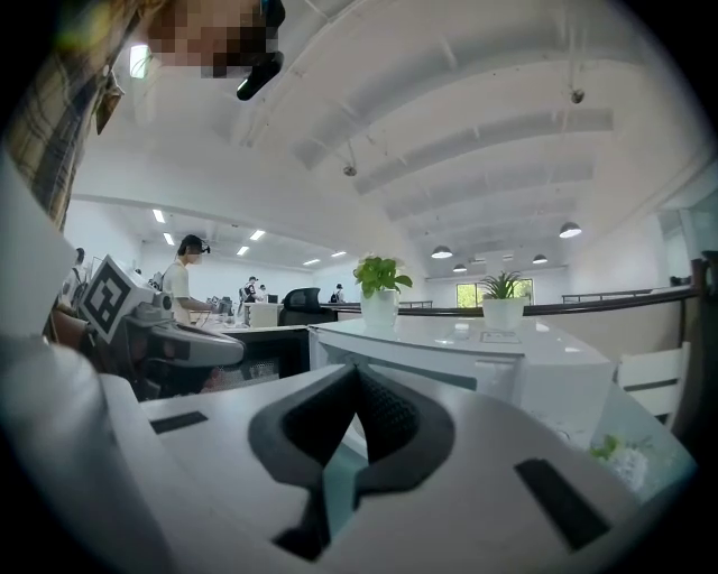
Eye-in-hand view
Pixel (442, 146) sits 2.3 m from the camera.
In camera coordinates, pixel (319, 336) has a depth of 0.3 m.
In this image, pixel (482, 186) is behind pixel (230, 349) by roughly 2.7 m.
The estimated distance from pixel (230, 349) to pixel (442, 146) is 3.6 m.
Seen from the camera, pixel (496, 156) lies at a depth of 2.1 m.
